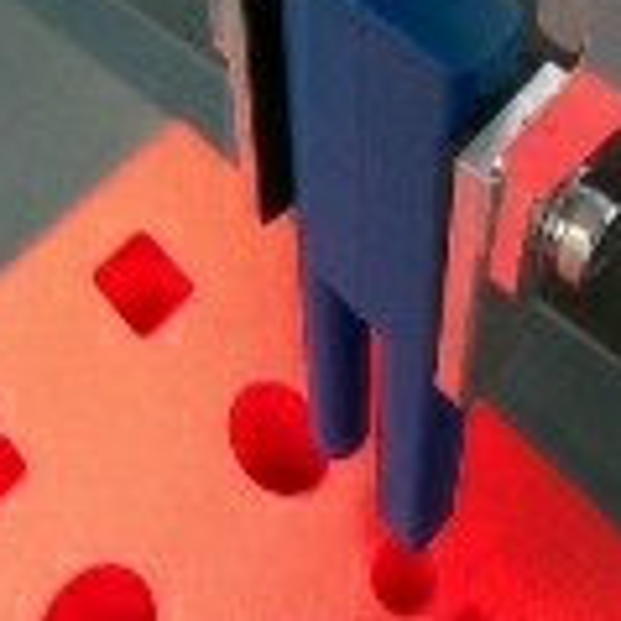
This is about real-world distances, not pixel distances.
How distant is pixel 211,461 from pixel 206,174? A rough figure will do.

About 0.10 m.

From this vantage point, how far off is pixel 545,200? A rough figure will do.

About 0.10 m.

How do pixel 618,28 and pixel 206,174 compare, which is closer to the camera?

Pixel 618,28.

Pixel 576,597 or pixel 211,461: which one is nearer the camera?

Pixel 576,597.

